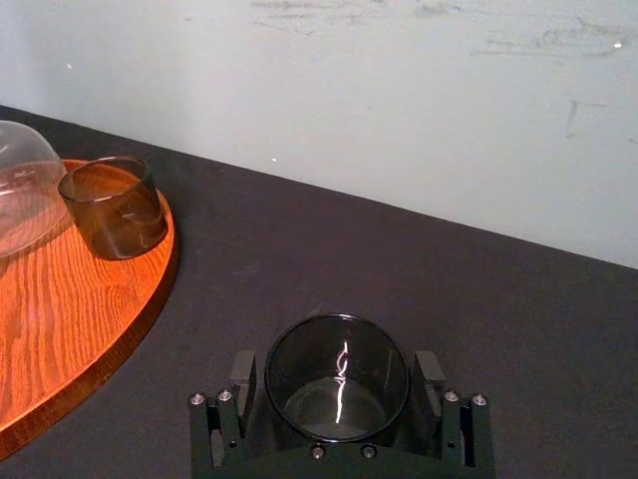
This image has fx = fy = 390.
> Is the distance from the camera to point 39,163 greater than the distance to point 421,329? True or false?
true
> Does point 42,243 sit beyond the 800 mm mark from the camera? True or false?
false
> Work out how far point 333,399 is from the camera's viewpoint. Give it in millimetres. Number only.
220
